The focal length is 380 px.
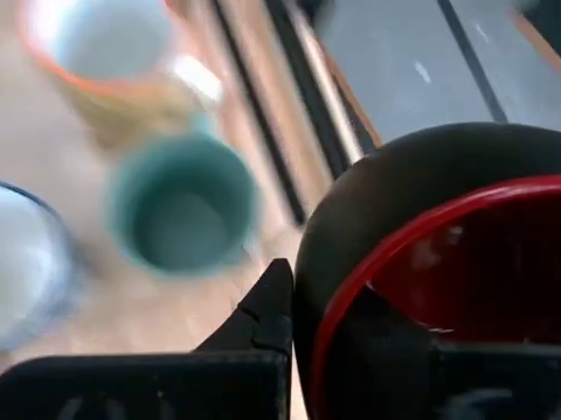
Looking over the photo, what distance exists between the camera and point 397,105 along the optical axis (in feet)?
5.290

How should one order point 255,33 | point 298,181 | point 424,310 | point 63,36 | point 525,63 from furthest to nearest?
point 525,63
point 255,33
point 298,181
point 63,36
point 424,310

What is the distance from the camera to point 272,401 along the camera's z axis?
3.6 cm

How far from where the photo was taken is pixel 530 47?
194.7cm

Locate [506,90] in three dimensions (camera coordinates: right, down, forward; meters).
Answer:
(1.061, -0.563, 1.819)

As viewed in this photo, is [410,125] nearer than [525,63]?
Yes

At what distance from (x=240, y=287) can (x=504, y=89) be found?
1.926m

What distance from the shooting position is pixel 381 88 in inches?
63.50

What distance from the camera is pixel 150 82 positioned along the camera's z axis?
0.750 ft

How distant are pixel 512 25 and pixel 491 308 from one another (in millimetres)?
2342

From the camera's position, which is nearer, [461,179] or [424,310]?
[461,179]

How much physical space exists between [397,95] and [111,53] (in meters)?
1.571

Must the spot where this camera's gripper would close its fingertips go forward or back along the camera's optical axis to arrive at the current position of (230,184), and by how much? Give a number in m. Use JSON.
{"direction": "forward", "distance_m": 0.140}

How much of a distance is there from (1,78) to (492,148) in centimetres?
42.4

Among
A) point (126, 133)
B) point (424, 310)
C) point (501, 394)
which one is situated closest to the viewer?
point (501, 394)

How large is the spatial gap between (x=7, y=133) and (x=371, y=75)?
5.038 ft

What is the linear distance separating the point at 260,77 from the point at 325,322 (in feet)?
1.288

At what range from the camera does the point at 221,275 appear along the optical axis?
1.169 feet

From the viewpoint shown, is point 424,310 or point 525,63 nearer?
point 424,310

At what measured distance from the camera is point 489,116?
5.713ft

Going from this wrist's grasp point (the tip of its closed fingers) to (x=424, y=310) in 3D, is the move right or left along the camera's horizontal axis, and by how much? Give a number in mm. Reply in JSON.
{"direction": "right", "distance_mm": 45}

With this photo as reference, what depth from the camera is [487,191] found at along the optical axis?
69 mm

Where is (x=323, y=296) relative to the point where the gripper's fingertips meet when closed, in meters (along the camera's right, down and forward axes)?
(0.003, -0.001, -0.028)

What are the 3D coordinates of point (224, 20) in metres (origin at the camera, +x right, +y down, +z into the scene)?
(-0.064, -0.218, 0.434)

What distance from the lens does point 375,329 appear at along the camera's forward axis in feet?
0.216

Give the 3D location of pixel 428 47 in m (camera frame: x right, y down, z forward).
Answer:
(0.673, -0.744, 1.756)

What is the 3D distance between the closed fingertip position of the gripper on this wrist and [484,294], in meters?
0.069
